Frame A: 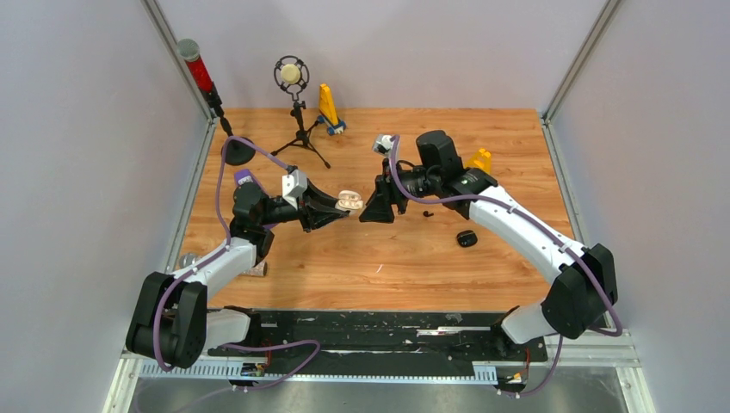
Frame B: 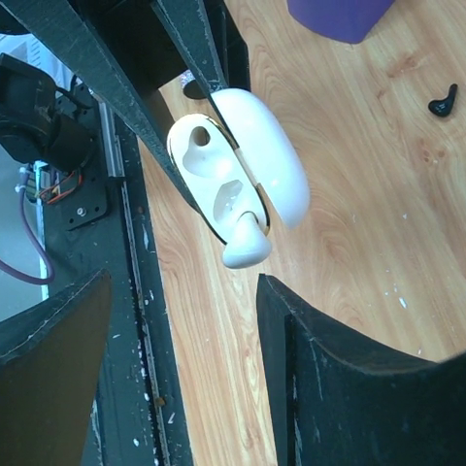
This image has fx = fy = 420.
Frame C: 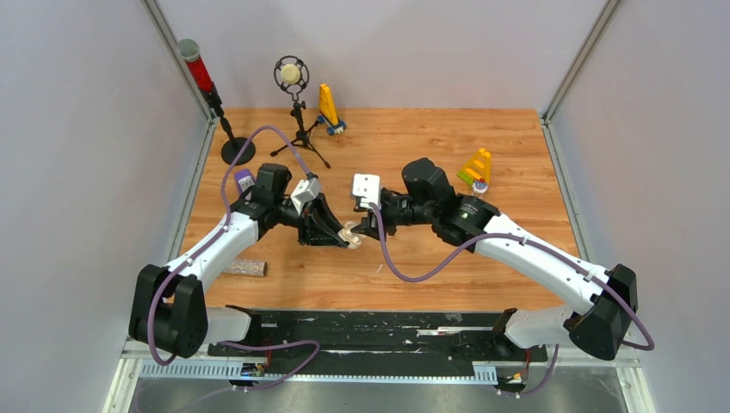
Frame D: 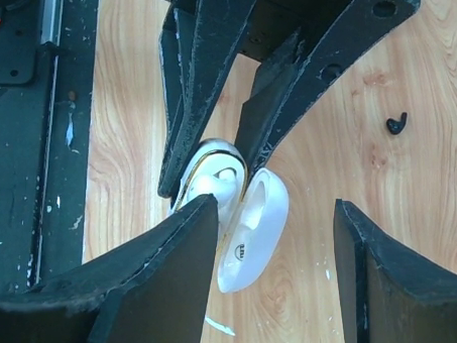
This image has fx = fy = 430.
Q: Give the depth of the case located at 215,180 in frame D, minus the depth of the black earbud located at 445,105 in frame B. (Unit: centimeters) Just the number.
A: -17.5
